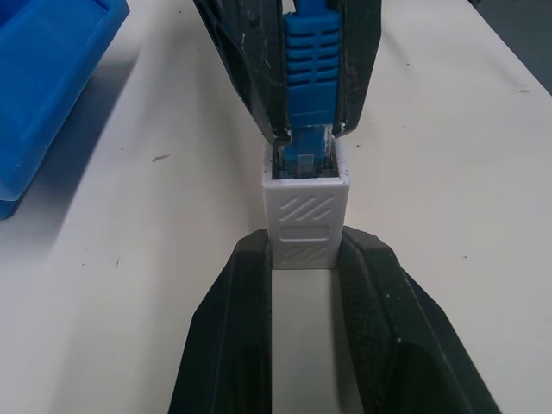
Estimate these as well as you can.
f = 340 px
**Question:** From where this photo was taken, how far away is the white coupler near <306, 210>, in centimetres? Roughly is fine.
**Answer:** 8 cm

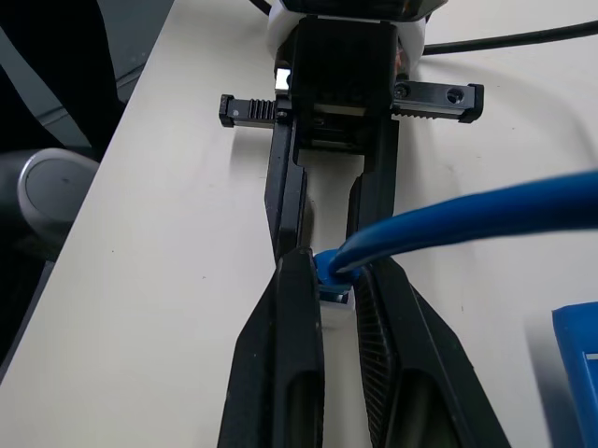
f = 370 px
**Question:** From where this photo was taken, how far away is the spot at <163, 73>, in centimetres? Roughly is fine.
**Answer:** 21 cm

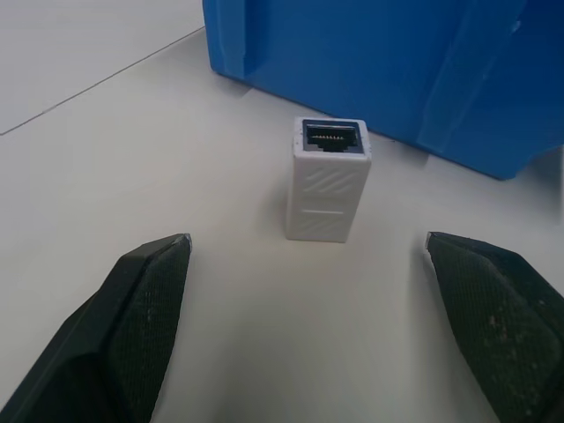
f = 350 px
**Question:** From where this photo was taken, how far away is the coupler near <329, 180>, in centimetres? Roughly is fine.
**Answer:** 9 cm

